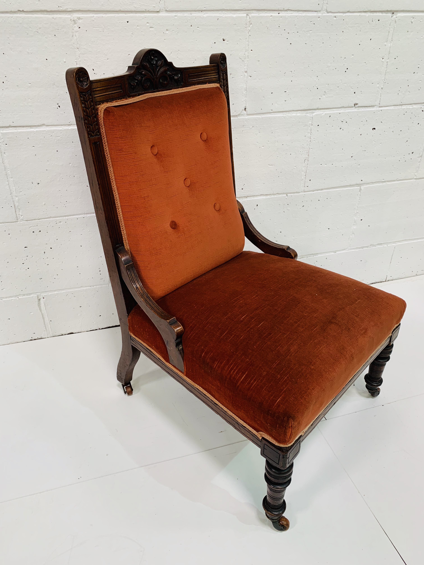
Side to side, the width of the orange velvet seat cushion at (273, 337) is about 59cm.
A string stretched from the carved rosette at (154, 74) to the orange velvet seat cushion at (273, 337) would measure 70cm.
